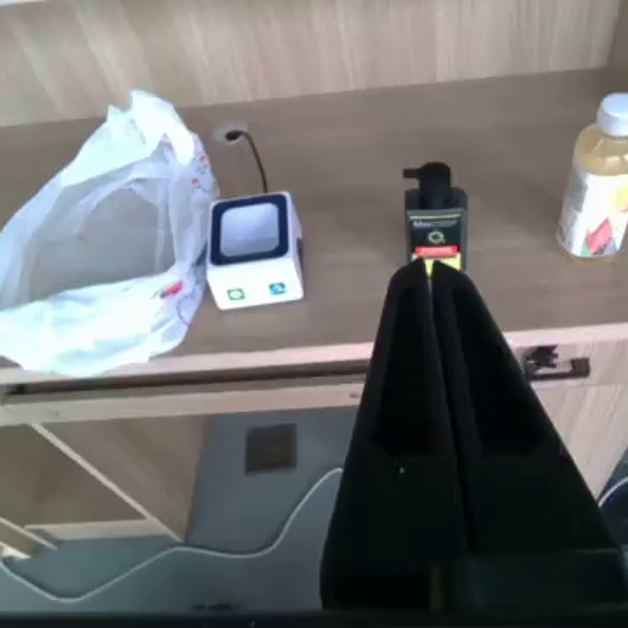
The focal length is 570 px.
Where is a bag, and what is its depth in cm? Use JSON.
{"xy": [56, 260], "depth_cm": 65.2}
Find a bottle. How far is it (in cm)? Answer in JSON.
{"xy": [611, 147], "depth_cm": 47.7}
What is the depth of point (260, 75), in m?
0.816
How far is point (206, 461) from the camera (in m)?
1.213
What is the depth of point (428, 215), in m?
0.530
